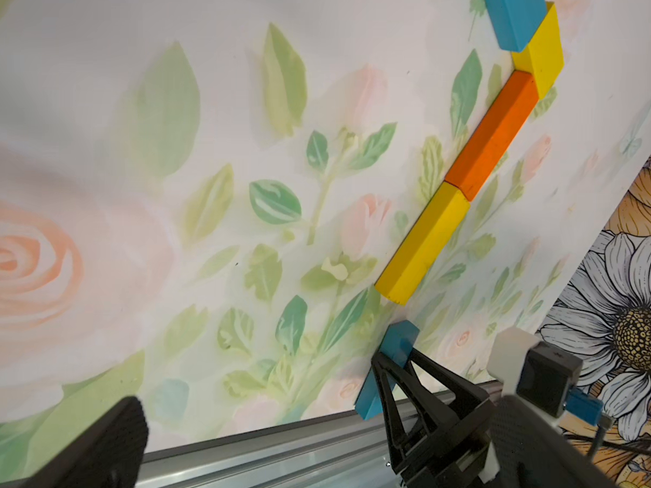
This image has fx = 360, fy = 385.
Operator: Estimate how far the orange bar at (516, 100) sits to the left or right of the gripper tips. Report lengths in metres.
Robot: Right by 0.132 m.
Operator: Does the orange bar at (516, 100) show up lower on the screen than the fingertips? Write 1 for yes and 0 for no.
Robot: 0.
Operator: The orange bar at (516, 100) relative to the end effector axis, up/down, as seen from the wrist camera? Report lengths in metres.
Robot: Up by 0.040 m.
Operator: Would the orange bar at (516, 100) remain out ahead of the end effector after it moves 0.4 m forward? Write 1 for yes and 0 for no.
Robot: 0
